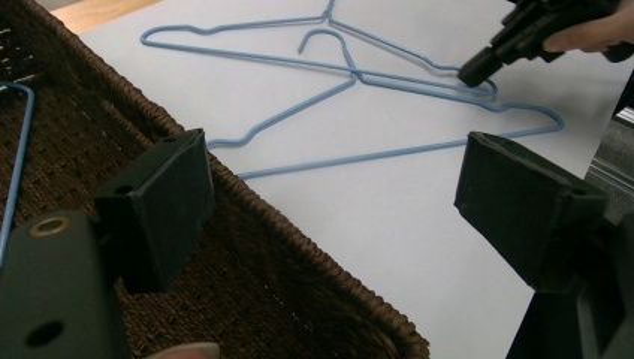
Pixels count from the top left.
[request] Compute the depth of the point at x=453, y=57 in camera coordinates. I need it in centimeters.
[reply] 39.4 cm
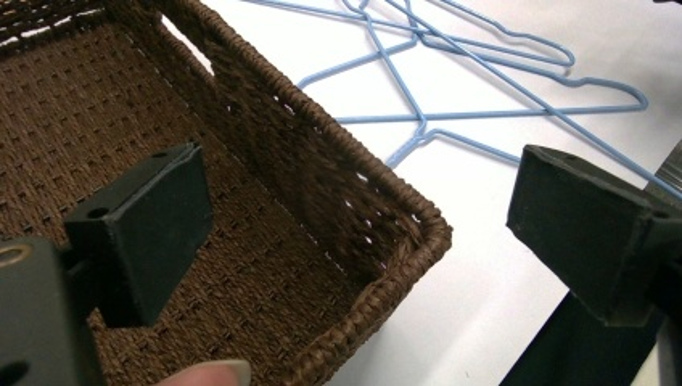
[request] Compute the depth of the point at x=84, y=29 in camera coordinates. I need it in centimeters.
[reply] 31.9 cm
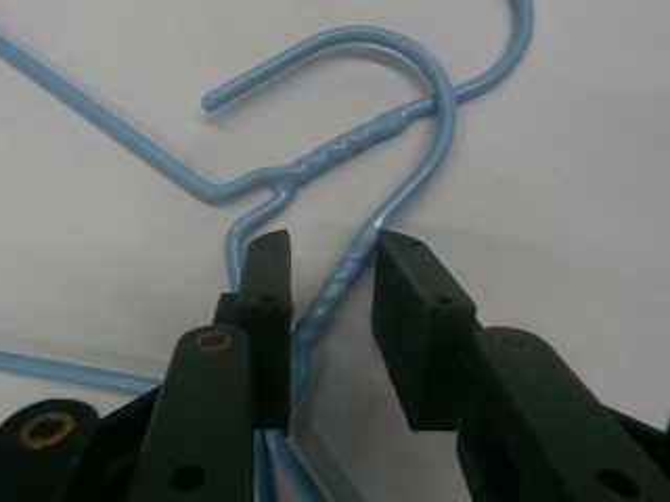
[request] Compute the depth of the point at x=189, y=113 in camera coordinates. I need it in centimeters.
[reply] 12.3 cm
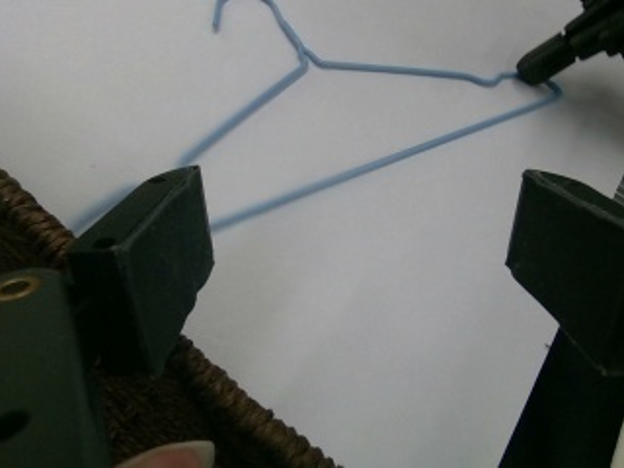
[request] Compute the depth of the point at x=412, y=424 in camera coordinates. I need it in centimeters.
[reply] 20.5 cm
